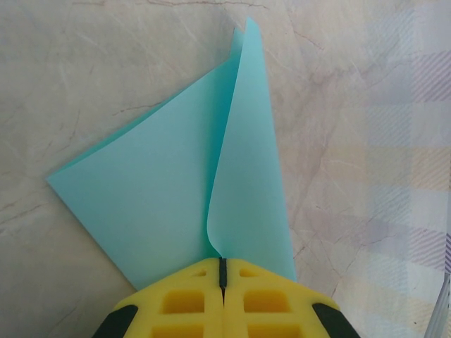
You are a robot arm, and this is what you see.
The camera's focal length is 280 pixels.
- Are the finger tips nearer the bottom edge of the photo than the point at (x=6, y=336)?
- No.
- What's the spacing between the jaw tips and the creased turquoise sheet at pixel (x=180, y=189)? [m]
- 0.033m, roughly.
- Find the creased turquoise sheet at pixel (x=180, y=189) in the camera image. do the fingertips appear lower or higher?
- The fingertips are lower in the camera image.
